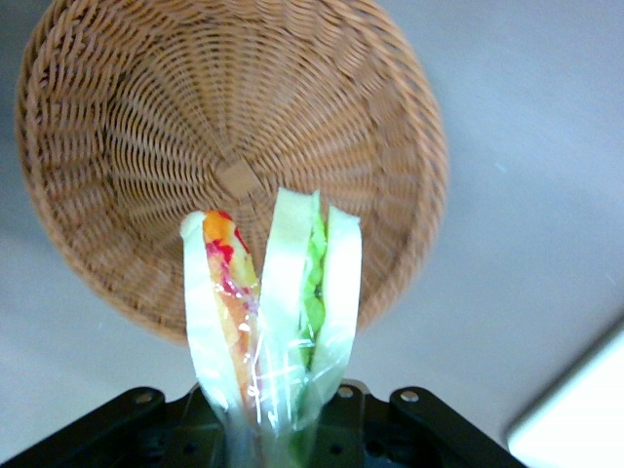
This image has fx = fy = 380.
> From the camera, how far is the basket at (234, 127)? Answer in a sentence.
In camera coordinates, the basket at (234, 127) has a depth of 0.277 meters.
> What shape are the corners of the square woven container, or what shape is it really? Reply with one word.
Round
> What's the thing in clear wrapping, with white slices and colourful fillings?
A wrapped sandwich
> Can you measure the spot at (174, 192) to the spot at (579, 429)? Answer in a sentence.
As the crow flies, the spot at (174, 192) to the spot at (579, 429) is 0.467 meters.
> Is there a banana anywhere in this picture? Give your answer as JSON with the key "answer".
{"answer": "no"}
